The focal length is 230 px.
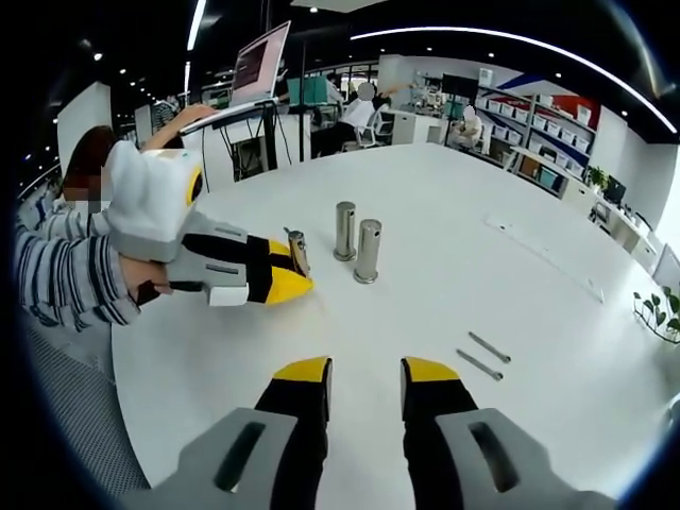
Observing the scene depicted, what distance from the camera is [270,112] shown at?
566 millimetres

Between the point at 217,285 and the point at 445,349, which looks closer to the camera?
the point at 217,285

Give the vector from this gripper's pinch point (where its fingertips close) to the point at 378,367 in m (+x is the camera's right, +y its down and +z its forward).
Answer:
(0.016, 0.022, 0.036)

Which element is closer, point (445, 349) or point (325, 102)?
point (445, 349)

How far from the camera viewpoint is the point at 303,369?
0.09m

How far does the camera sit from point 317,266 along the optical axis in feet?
0.81

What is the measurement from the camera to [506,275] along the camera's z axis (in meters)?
0.25

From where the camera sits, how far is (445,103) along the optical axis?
2.94m

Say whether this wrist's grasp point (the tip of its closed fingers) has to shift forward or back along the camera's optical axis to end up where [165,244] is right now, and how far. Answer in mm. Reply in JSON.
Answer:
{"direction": "back", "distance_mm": 23}

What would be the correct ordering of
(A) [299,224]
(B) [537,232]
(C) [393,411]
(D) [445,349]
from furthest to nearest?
1. (B) [537,232]
2. (A) [299,224]
3. (D) [445,349]
4. (C) [393,411]

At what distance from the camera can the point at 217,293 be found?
0.14 meters

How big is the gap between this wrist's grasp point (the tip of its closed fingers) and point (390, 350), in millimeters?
57

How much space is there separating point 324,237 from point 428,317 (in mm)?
161

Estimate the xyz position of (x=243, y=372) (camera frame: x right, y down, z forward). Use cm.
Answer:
(-8.7, 9.0, 14.7)

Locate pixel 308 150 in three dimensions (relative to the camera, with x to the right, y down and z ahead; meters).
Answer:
(-0.426, -1.038, 1.926)

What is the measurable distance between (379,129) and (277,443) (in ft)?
12.15

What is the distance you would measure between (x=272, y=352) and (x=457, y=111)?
13.766 feet

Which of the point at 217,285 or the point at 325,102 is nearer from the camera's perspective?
the point at 217,285

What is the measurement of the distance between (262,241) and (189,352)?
128mm

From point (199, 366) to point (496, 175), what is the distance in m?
0.89

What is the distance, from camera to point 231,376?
142 millimetres

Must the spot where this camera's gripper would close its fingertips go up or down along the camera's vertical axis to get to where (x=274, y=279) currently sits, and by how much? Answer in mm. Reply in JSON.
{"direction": "up", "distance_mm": 46}

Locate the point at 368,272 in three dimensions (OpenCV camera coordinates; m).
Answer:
(0.015, 0.013, 0.224)

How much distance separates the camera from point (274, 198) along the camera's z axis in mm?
371

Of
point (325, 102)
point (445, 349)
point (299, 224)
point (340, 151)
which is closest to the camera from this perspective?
point (445, 349)

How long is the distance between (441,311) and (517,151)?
309.8 centimetres

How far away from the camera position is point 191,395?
120 millimetres
